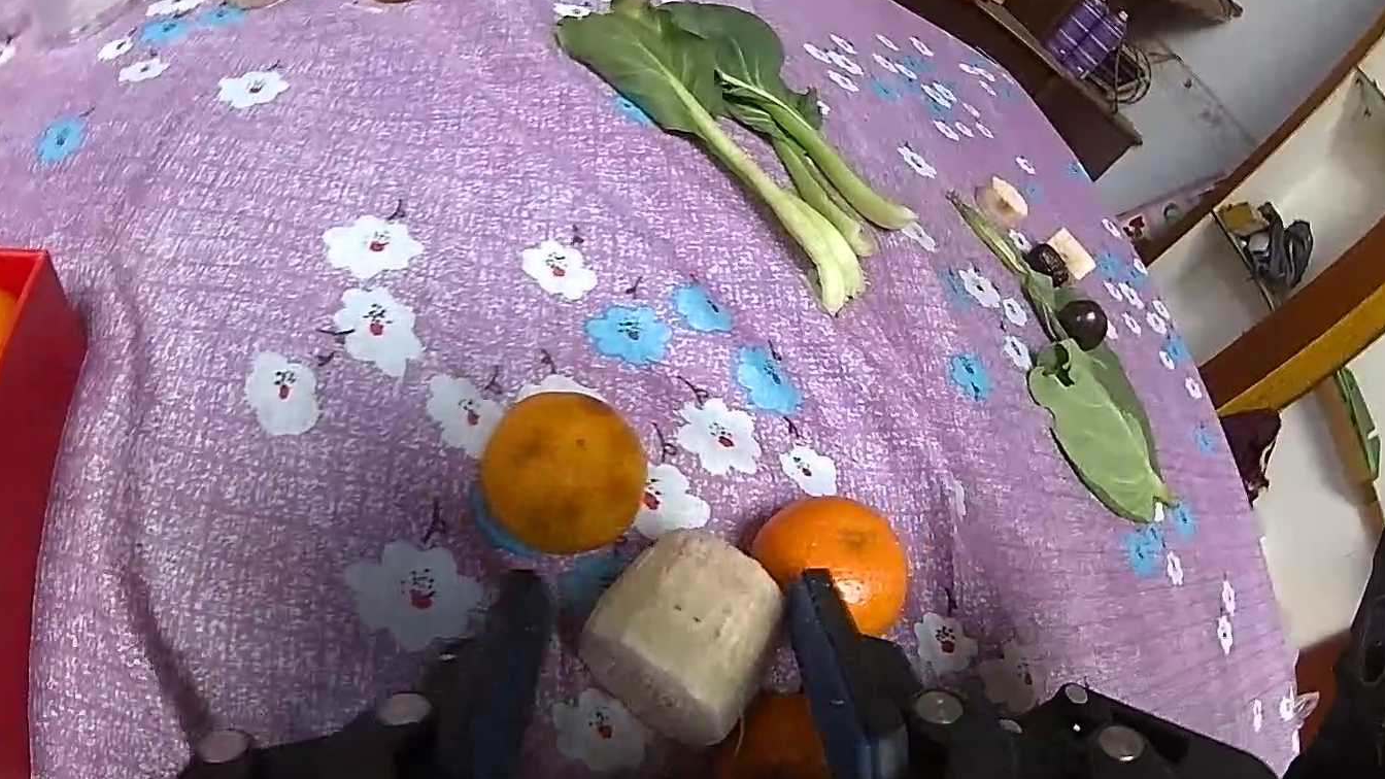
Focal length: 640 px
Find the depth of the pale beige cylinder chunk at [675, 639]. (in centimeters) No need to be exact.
The camera is 11 cm from the pale beige cylinder chunk at [675, 639].

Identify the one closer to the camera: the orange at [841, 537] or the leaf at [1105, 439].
That would be the orange.

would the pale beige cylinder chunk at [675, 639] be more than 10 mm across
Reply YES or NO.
YES

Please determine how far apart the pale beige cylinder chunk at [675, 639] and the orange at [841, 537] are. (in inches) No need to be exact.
That's roughly 2 in.

